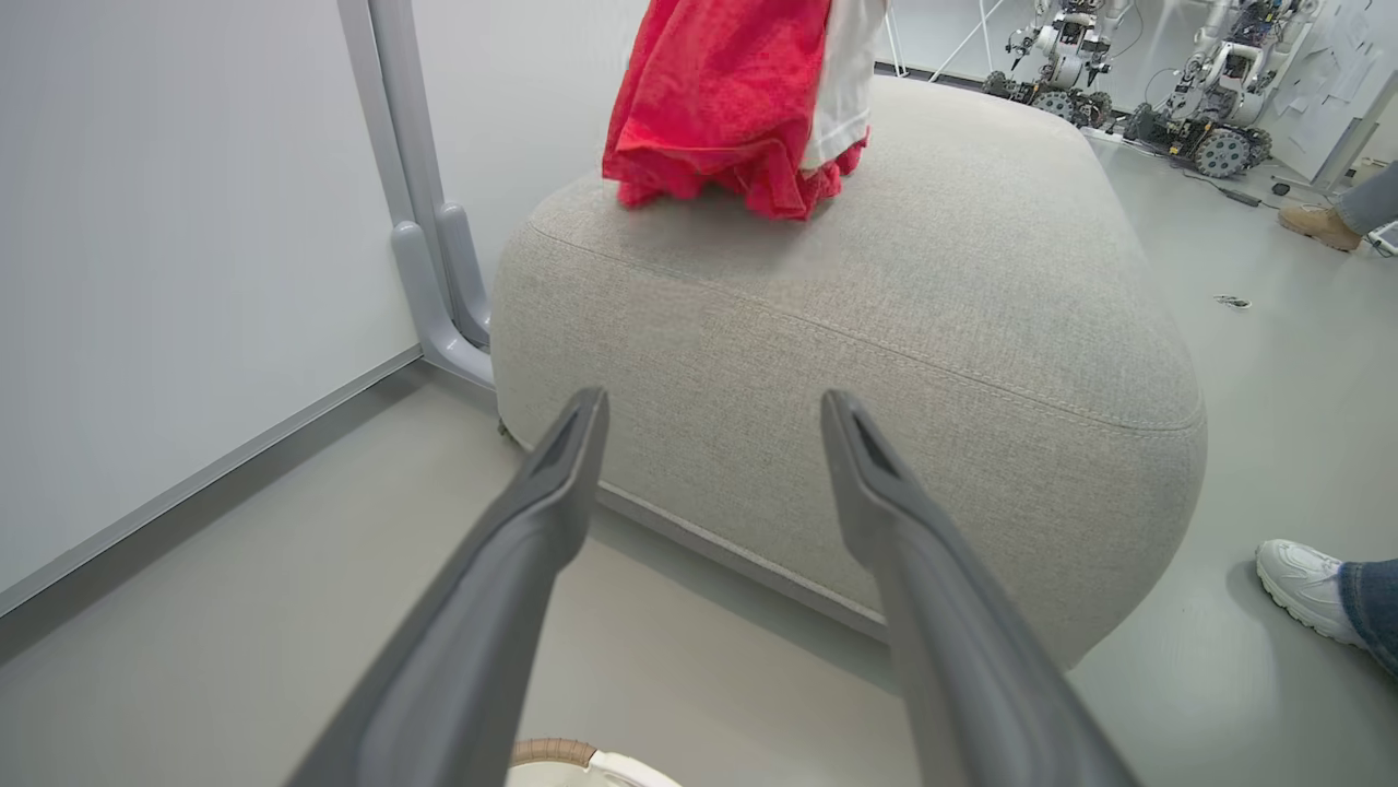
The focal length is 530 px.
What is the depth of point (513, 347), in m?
0.461
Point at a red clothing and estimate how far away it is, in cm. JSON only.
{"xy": [721, 100], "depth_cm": 32.9}
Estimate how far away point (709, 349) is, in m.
0.373
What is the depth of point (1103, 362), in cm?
32.2
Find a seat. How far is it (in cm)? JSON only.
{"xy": [873, 273], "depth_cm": 37.0}
